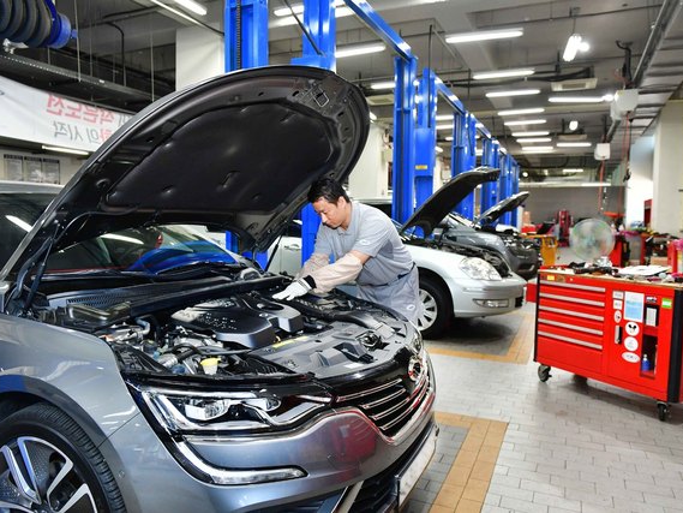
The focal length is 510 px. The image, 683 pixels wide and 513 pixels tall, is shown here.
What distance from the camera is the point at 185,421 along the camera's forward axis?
4.51 ft

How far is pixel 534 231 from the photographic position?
1740cm

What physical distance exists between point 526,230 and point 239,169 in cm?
1603

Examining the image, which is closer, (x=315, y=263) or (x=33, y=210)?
(x=33, y=210)

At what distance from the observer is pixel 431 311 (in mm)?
5285

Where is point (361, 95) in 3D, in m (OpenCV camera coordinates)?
(0.10, -0.76, 2.40)

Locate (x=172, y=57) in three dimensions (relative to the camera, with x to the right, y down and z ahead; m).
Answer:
(-3.95, -4.65, 11.84)

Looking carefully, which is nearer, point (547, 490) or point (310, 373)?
point (310, 373)

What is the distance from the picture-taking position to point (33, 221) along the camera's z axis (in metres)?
2.21

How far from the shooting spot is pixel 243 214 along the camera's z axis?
9.20 feet

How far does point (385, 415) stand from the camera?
1.68 meters

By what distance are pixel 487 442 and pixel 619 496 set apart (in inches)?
28.9

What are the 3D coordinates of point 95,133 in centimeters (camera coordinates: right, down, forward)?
(-323, -161, 666)

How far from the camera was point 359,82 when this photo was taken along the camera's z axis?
12.4m

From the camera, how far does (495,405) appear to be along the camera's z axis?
355 centimetres

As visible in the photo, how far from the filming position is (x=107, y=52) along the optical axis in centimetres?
1096

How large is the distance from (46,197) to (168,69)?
11.4 m

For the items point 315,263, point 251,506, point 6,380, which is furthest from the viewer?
point 315,263

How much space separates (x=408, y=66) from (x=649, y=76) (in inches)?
222

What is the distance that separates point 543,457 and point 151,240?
2.45m

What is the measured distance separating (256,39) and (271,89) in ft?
5.76

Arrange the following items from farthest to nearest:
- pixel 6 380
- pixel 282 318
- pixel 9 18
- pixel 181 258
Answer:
pixel 9 18
pixel 181 258
pixel 282 318
pixel 6 380

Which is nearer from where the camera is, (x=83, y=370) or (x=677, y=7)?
(x=83, y=370)
